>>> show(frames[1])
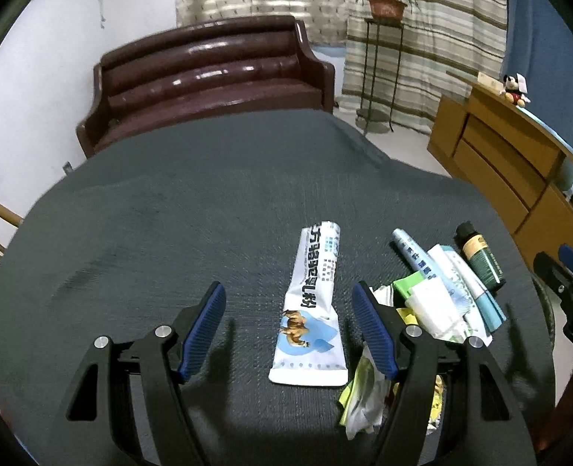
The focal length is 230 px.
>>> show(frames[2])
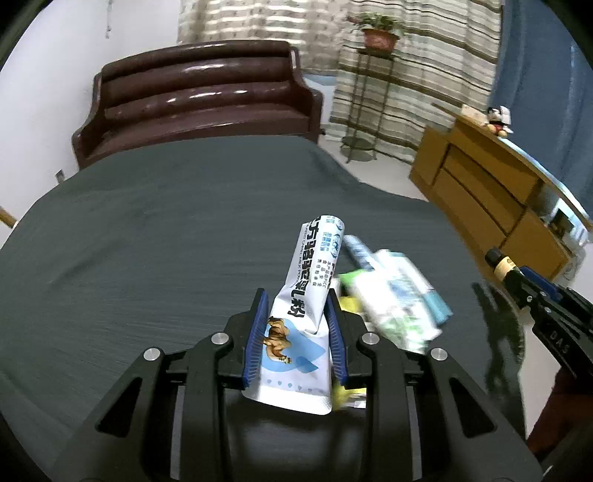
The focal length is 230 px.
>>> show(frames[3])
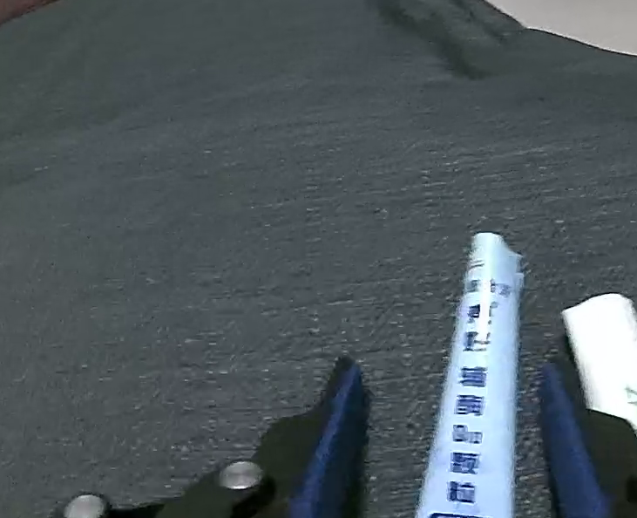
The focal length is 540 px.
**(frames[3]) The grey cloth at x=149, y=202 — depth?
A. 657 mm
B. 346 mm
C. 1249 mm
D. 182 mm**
D. 182 mm

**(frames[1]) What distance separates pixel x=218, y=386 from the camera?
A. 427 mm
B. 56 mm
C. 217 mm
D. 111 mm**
D. 111 mm

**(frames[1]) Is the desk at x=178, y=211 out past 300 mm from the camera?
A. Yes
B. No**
B. No

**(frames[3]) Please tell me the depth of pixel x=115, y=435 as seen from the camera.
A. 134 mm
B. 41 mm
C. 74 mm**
A. 134 mm

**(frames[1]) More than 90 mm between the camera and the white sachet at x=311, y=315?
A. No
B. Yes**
B. Yes

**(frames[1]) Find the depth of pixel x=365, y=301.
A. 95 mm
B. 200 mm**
A. 95 mm

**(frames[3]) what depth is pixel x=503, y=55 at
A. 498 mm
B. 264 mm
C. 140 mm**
B. 264 mm

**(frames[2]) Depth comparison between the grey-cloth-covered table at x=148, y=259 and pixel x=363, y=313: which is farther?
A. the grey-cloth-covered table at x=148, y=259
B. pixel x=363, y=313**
A. the grey-cloth-covered table at x=148, y=259

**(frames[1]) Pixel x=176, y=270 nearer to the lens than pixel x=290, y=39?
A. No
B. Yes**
B. Yes

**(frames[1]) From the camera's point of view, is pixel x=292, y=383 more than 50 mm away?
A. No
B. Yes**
B. Yes

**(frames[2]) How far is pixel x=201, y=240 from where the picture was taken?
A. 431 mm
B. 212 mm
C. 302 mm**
B. 212 mm

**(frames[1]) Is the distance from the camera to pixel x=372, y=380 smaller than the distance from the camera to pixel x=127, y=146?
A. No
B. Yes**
B. Yes

